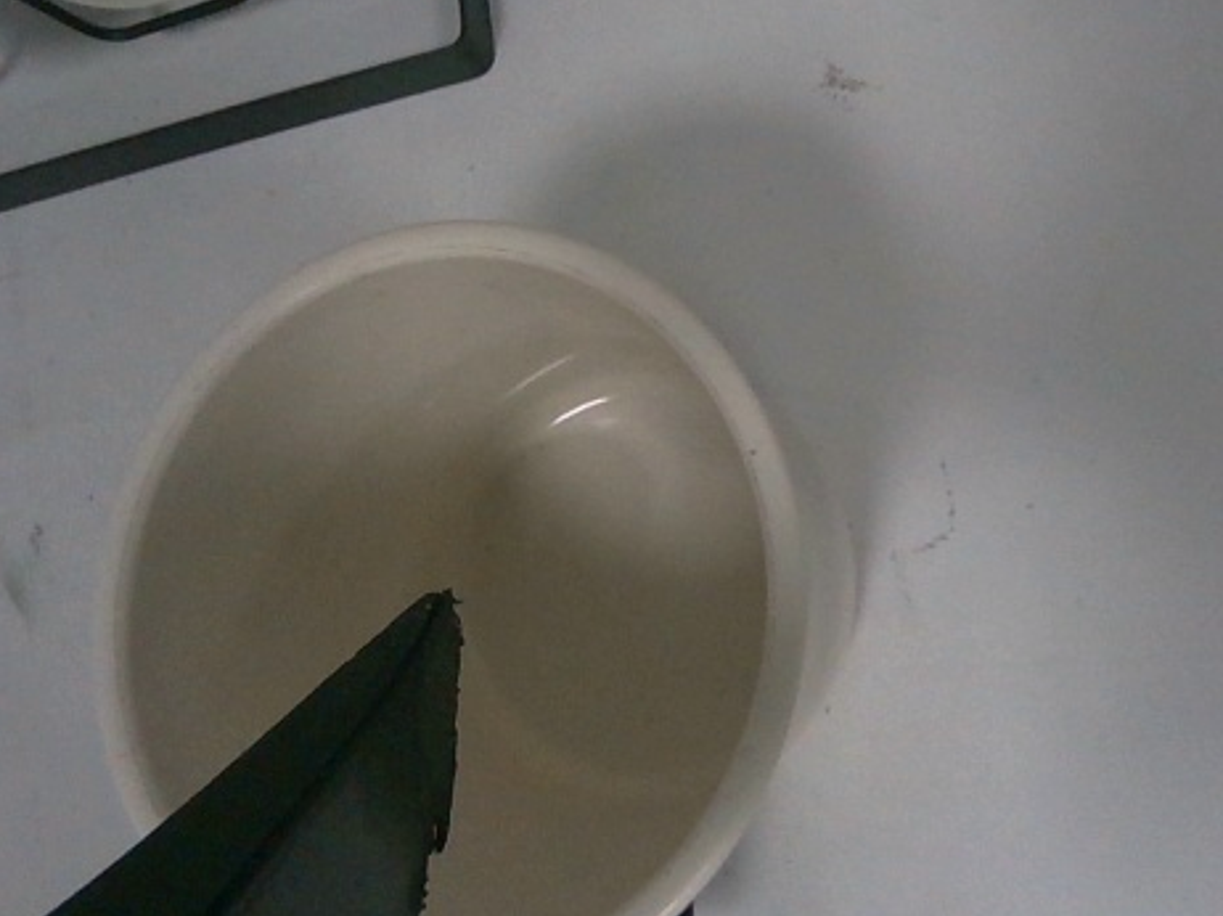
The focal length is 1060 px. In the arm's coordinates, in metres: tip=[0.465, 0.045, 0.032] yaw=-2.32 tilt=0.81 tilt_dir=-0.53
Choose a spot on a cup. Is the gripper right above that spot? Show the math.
Cup: pixel (469, 409)
Spot straight below the gripper: (917, 622)
Error right in the picture ≈ -0.088 m
Error up in the picture ≈ 0.041 m
Picture right, in the arm's axes = (cos(yaw), sin(yaw)) = (cos(-2.32), sin(-2.32)) = (-0.681, -0.732)
Picture up, in the arm's axes = (-sin(yaw), cos(yaw)) = (0.732, -0.681)
Move = error right × picture right + error up × picture up = -0.088 × (-0.681, -0.732) + 0.041 × (0.732, -0.681) = (0.090, 0.036) m
Target = tip + move = (0.465, 0.045) + (0.090, 0.036) = (0.555, 0.081) m
Distance to move = √(0.090² + 0.036²) = 0.097 m
Lined up (within 0.02 m)? 0.097 ≥ 0.02, so no
